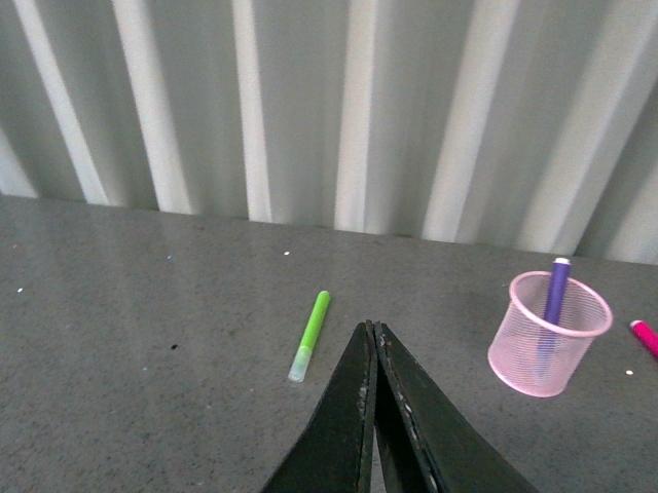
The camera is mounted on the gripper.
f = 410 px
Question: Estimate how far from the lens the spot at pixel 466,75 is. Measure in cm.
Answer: Along the camera's viewing axis, the spot at pixel 466,75 is 51.8 centimetres out.

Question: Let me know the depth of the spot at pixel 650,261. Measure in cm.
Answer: The estimated depth of the spot at pixel 650,261 from the camera is 63.7 centimetres.

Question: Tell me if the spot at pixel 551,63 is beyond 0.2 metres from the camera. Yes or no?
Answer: Yes.

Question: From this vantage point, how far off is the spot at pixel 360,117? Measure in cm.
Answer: The spot at pixel 360,117 lies at roughly 55.5 centimetres from the camera.

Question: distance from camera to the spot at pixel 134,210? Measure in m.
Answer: The spot at pixel 134,210 lies at roughly 0.704 metres from the camera.

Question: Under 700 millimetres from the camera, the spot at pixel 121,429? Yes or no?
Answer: Yes.

